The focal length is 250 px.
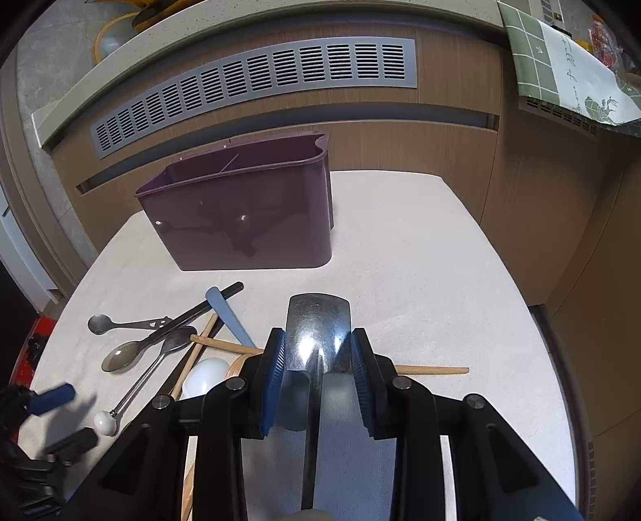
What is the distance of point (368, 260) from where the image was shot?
23.6cm

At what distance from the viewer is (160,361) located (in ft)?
0.562

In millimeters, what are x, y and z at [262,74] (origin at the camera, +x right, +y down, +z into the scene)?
(-81, -266, 282)

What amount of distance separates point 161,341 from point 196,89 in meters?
0.354

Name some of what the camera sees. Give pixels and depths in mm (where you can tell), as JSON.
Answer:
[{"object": "tabletop", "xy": [441, 280], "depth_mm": 206}, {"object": "flat metal spatula-type utensil", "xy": [319, 324], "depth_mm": 121}, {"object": "green checked cloth", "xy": [564, 62]}]

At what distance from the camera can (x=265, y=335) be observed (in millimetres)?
186

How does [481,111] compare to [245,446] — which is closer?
[245,446]

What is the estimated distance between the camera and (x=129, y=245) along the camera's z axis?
1.068 feet

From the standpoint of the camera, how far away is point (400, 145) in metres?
0.349

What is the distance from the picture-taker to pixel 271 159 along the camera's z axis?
0.785 ft

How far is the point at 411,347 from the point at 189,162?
28.5 centimetres

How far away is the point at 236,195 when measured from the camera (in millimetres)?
187

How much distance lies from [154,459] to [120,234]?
47.9 centimetres

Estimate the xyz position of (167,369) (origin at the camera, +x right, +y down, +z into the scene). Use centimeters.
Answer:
(-12.6, 8.8, 16.6)

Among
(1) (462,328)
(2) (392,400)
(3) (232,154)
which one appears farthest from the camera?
(3) (232,154)

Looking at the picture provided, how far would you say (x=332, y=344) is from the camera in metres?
0.116

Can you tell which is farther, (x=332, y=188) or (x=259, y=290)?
(x=332, y=188)

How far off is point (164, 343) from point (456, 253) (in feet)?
0.951
